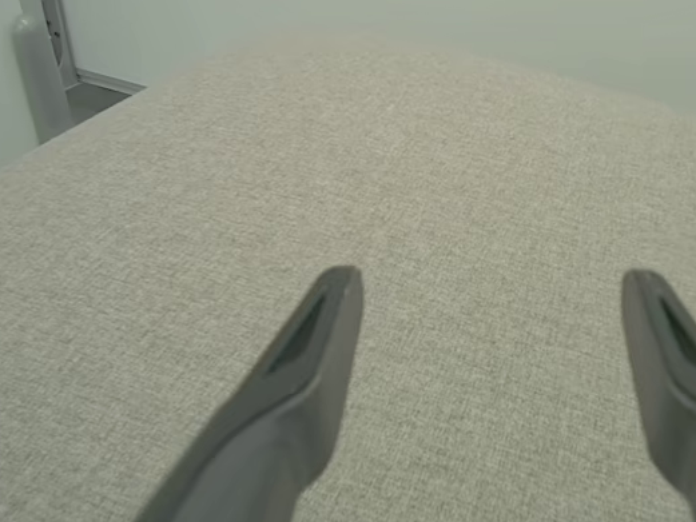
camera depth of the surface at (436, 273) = 27.0 cm
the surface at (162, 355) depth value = 24.2 cm
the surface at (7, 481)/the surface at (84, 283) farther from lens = The surface at (84, 283)
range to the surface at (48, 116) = 82.6 cm
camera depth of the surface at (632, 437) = 20.9 cm
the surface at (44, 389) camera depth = 23.5 cm
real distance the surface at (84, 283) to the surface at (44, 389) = 5.0 cm
